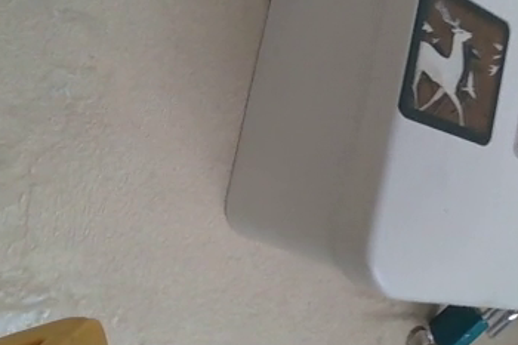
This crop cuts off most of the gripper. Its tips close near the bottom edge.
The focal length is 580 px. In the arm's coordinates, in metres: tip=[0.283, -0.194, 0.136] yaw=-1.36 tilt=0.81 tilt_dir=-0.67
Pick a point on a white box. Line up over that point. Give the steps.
White box: pixel (431, 205)
Going straight down, the gripper lands at: (93, 237)
Gap right in the picture ≈ 0.064 m
Gap up in the picture ≈ 0.014 m
Picture right, in the arm's axes = (cos(yaw), sin(yaw)) = (cos(-1.36), sin(-1.36)) = (0.209, -0.978)
Picture up, in the arm's axes = (-sin(yaw), cos(yaw)) = (0.978, 0.209)
Move = gap right × picture right + gap up × picture up = 0.064 × (0.209, -0.978) + 0.014 × (0.978, 0.209) = (0.027, -0.060) m
Target = tip + move = (0.283, -0.194) + (0.027, -0.060) = (0.310, -0.254) m
Length of the move = √(0.027² + (-0.060)²) = 0.066 m
Lined up already (within 0.02 m)? 0.066 ≥ 0.02, so no
